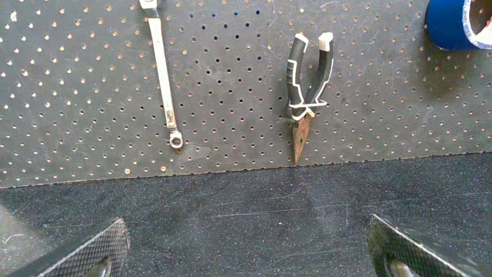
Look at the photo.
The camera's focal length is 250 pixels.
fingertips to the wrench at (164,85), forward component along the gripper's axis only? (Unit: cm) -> Approximately 24 centimeters.
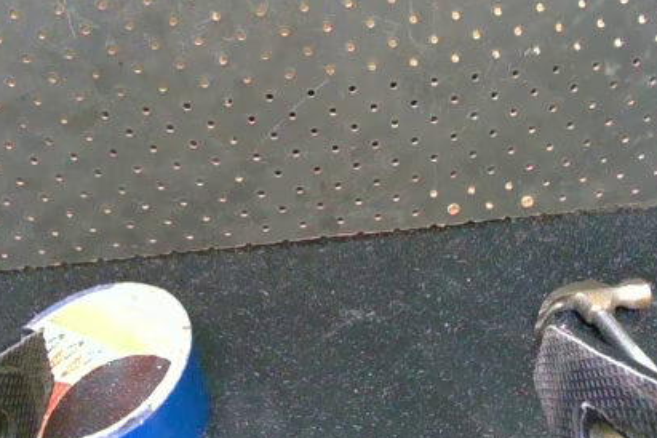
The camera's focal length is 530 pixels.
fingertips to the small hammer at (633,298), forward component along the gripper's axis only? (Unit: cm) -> Approximately 14 centimeters.
